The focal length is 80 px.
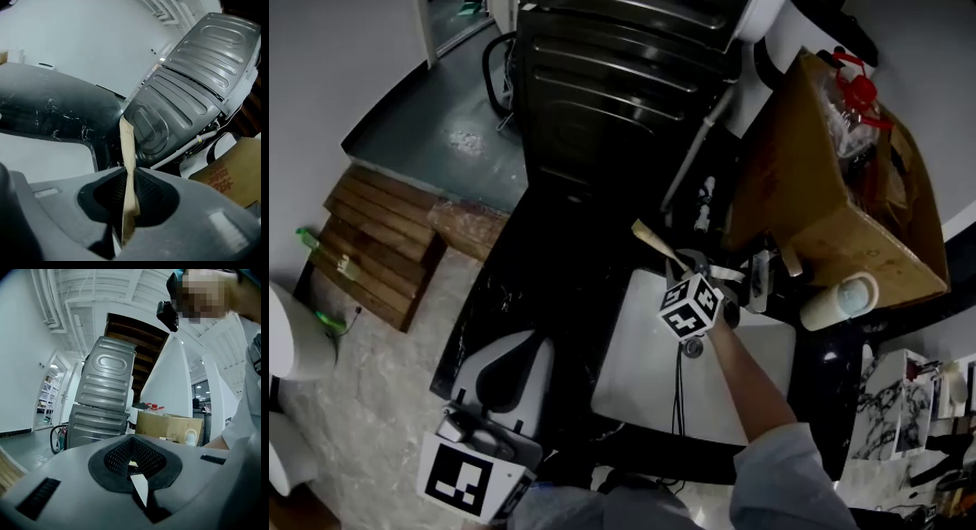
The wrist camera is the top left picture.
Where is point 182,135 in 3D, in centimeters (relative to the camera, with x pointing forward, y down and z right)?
(33.9, 2.6, 25.2)

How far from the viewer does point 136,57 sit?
1.43m

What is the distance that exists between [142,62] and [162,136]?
2.06 metres

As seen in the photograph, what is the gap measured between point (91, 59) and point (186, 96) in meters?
1.90

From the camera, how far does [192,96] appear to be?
30.8cm

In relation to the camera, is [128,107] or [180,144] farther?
[128,107]

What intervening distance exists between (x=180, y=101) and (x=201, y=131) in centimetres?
17.9

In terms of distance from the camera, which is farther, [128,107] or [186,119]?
[128,107]

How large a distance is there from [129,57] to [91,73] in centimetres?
94.7

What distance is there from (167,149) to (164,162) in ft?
0.25

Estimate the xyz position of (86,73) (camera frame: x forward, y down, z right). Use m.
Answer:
(1.362, -1.265, -0.973)

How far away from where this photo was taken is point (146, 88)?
53.9 cm

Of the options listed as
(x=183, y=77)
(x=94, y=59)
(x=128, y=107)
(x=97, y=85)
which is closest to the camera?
(x=183, y=77)

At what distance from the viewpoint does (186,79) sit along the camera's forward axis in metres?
0.33

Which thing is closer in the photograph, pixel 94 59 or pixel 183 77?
pixel 183 77

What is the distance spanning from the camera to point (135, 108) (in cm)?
60.8

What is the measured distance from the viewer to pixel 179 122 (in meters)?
0.36

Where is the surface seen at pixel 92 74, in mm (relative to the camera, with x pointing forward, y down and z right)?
(1426, -1272, -848)

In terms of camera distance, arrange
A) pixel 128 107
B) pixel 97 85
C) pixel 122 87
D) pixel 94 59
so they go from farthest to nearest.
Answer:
pixel 122 87 > pixel 97 85 > pixel 94 59 > pixel 128 107

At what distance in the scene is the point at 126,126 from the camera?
0.14m

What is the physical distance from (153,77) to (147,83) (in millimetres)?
66

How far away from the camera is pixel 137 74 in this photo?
179.7cm

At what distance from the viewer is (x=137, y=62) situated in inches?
60.50
